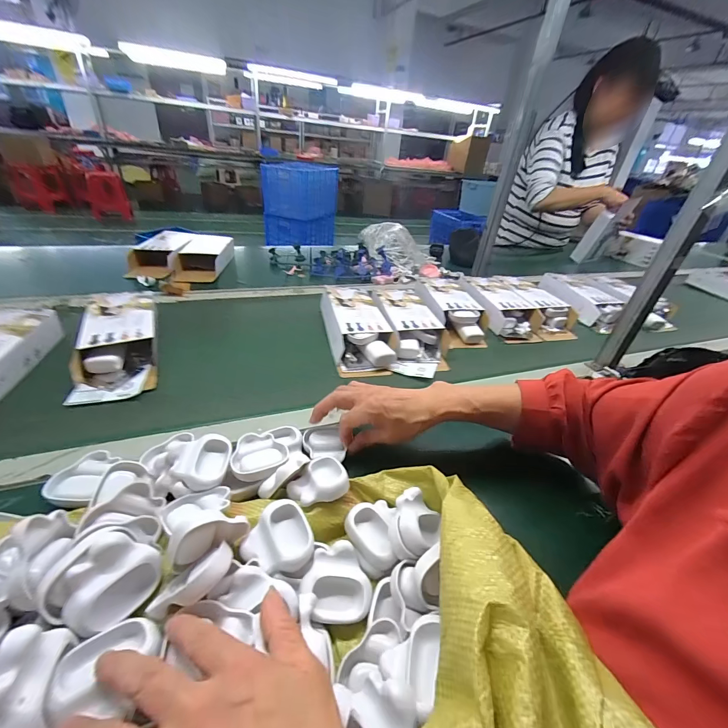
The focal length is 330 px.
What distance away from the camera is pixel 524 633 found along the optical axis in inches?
7.11

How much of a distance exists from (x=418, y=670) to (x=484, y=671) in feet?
0.29

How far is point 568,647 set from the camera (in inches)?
7.39

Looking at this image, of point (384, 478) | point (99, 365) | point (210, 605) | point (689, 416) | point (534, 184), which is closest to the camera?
point (689, 416)

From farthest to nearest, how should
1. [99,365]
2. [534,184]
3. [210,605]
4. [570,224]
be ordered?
1. [570,224]
2. [534,184]
3. [99,365]
4. [210,605]

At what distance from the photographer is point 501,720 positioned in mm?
163

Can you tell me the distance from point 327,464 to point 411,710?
0.709ft

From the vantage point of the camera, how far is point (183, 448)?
0.36 metres

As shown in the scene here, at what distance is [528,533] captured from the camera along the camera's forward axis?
0.39 meters

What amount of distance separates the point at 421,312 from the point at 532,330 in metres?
0.28

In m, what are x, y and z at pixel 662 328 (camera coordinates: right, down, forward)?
(0.759, -0.091, 0.848)

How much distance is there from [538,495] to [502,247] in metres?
1.26

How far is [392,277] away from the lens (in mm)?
915

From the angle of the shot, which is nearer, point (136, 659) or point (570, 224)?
point (136, 659)

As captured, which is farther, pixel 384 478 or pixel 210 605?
pixel 384 478

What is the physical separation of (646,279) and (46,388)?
0.96m

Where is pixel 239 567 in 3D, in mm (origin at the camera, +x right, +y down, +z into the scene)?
(-105, 173, 283)

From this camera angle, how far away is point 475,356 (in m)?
0.67

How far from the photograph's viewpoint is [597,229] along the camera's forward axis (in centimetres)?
116.8

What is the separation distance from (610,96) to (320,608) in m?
1.69

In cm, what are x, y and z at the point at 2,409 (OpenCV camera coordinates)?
(-47.2, 5.9, 43.6)

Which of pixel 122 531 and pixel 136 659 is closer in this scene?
pixel 136 659

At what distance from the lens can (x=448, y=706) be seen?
178mm
